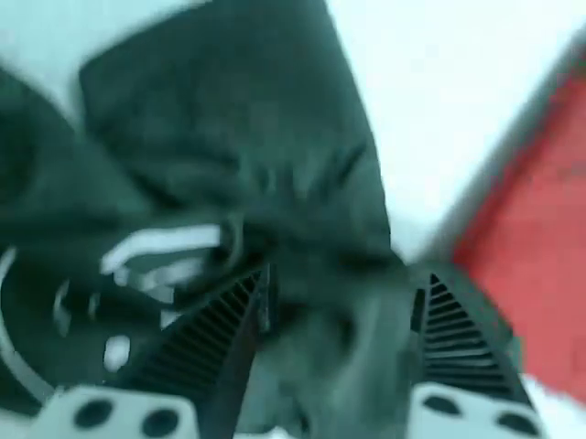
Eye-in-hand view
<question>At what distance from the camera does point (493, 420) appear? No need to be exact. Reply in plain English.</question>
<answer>Point (493, 420) is at a depth of 7 centimetres.</answer>
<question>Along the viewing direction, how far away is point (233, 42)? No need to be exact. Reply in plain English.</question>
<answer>The camera sees point (233, 42) at a depth of 17 centimetres.</answer>
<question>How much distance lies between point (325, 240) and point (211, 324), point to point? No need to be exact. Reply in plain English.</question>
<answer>distance from point (325, 240) to point (211, 324) is roughly 9 centimetres</answer>
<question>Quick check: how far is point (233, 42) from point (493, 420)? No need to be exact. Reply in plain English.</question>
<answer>The vector from point (233, 42) to point (493, 420) has a length of 16 centimetres.</answer>
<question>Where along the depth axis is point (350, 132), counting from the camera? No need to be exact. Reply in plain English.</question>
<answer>The distance between the lens and point (350, 132) is 18 centimetres.</answer>
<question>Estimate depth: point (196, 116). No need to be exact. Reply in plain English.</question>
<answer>From where the picture was taken, point (196, 116) is about 17 centimetres away.</answer>
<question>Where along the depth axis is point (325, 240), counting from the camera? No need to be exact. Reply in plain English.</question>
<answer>In camera coordinates, point (325, 240) has a depth of 18 centimetres.</answer>
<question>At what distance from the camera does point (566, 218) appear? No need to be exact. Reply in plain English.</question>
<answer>Relative to the camera, point (566, 218) sits at a depth of 17 centimetres.</answer>
